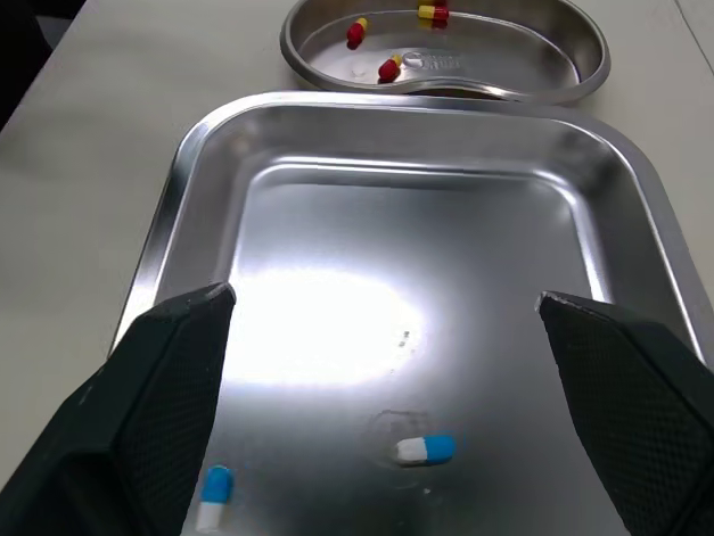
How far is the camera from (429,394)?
6.74 inches

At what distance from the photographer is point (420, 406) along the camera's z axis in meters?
0.17

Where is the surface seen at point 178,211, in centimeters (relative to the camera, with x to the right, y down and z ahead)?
(-7.2, -2.3, 17.6)

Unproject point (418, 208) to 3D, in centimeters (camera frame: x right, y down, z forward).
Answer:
(3.0, -2.9, 21.8)

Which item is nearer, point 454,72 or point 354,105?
point 354,105

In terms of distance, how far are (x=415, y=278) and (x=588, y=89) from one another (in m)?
0.15

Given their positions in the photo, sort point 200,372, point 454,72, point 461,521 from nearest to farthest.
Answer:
1. point 200,372
2. point 461,521
3. point 454,72

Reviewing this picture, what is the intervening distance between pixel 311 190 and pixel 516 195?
10.3 cm

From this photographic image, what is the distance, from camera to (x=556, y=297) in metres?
0.10

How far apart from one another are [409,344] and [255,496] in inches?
3.12

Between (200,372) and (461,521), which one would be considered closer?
(200,372)

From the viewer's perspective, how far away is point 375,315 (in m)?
0.19

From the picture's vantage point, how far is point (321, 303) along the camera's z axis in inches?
7.38

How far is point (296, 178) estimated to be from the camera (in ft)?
0.73

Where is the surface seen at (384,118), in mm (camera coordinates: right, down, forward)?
(13, -72, 213)

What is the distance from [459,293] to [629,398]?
0.12 m

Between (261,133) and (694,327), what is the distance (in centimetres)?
20.1

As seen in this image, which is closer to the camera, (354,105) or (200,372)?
(200,372)

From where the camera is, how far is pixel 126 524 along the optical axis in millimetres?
59

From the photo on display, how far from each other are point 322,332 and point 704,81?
29.2cm

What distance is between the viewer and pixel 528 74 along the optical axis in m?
0.27

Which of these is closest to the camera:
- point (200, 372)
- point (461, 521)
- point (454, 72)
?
point (200, 372)

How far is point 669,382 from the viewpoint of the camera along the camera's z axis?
2.45 inches
